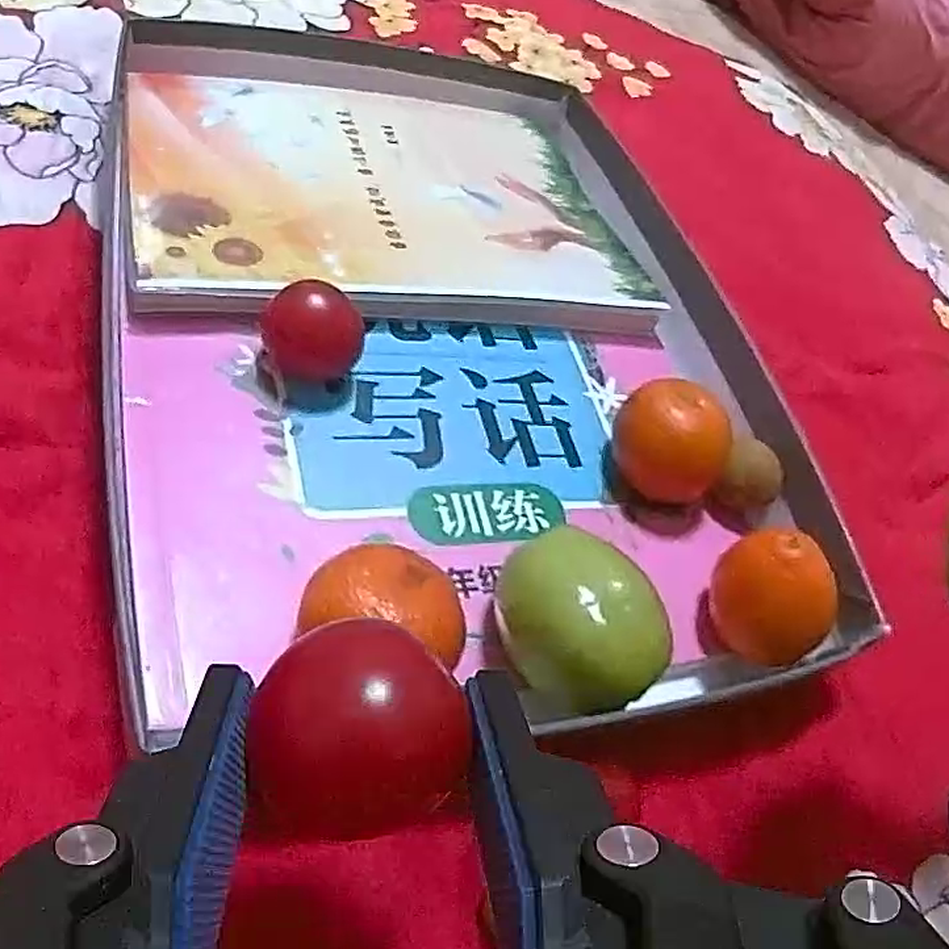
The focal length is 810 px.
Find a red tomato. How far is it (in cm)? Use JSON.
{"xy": [356, 741], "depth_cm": 10.0}
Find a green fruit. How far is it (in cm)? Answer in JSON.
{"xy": [582, 617], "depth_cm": 18.6}
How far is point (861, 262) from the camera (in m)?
0.397
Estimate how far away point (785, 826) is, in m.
0.209
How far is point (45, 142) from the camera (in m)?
0.277
